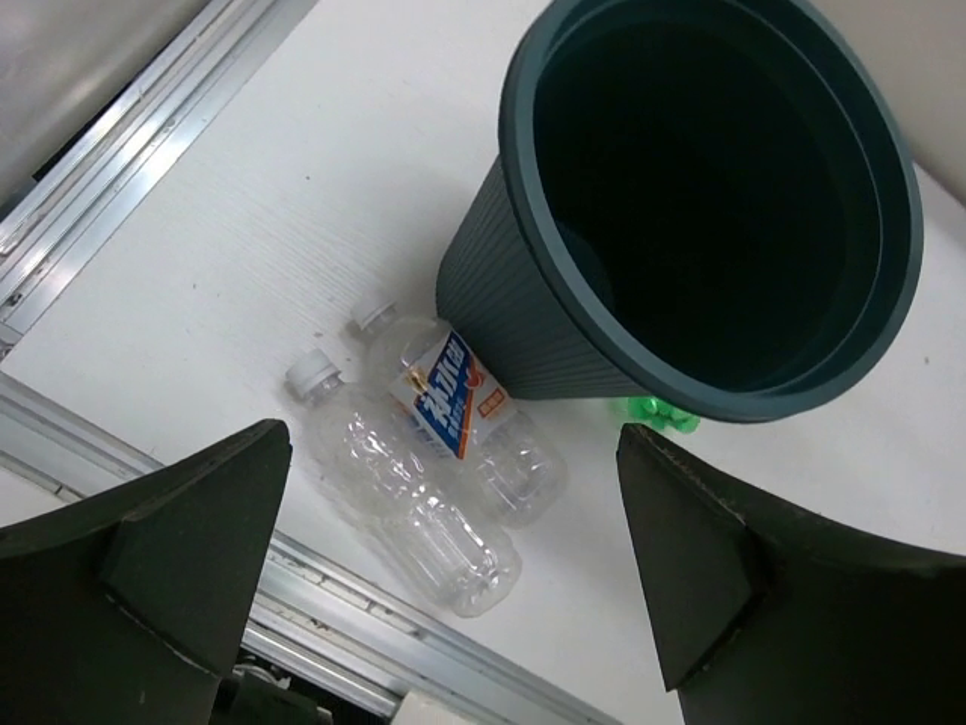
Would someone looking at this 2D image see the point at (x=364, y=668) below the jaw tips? Yes
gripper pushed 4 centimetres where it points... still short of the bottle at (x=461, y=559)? Yes
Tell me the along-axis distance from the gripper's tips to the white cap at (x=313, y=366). 17 centimetres
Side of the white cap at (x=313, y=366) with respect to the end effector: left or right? Left
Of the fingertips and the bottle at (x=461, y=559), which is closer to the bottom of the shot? The bottle at (x=461, y=559)
